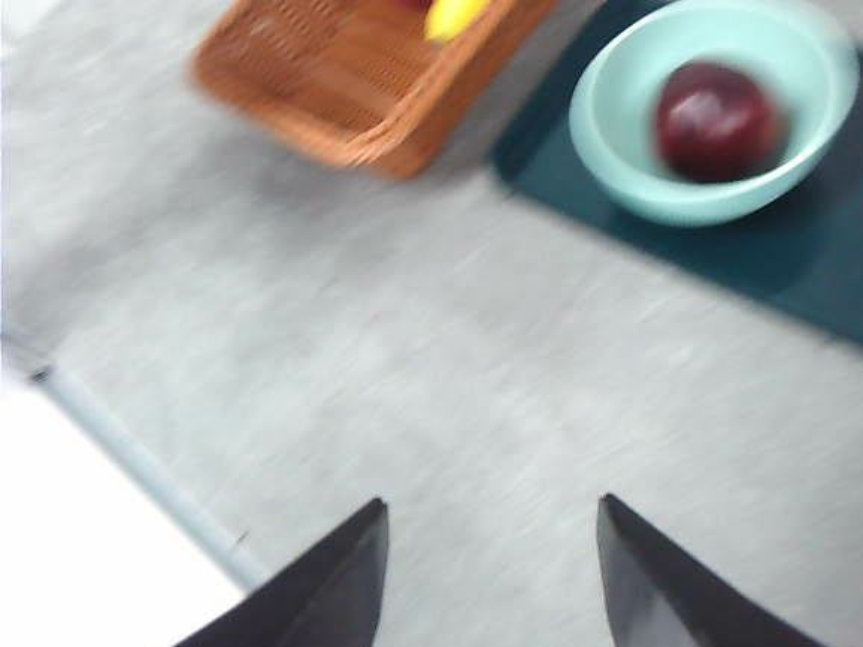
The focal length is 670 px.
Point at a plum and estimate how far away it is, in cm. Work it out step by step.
Pixel: (717, 121)
Endpoints: (653, 121), (786, 121)
Apparent size = 786 - 653 = 133 px
True size ~ 6.2 cm
Depth = focal length * true size / apparent size = 670 * 6.2 / 133 = 31.2 cm
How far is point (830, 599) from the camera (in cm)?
27.1
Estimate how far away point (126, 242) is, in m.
0.489
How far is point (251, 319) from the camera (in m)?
0.424
